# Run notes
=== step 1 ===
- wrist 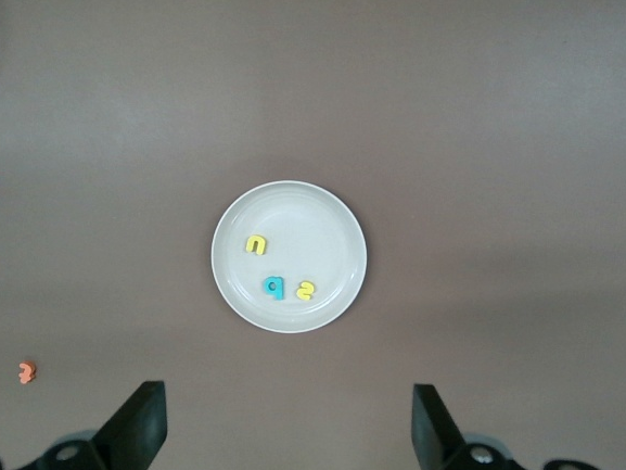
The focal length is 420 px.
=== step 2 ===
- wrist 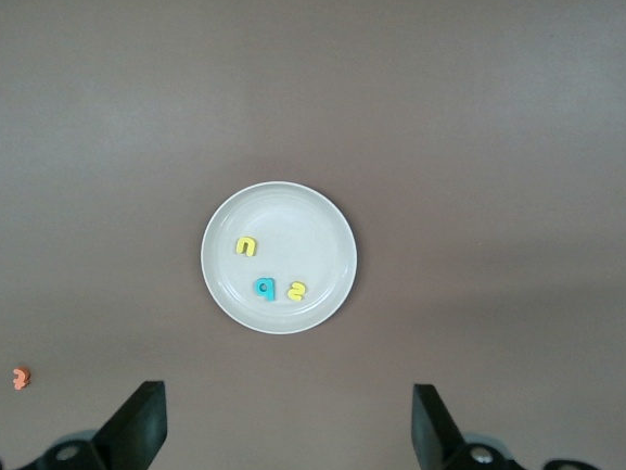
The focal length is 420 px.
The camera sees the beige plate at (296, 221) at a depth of 54.5 cm.
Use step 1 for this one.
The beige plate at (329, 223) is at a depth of 54.4 cm.
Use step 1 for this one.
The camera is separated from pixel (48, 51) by 53.3 cm.
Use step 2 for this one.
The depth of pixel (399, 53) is 51.2 cm.
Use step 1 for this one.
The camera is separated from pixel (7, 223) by 56.9 cm.
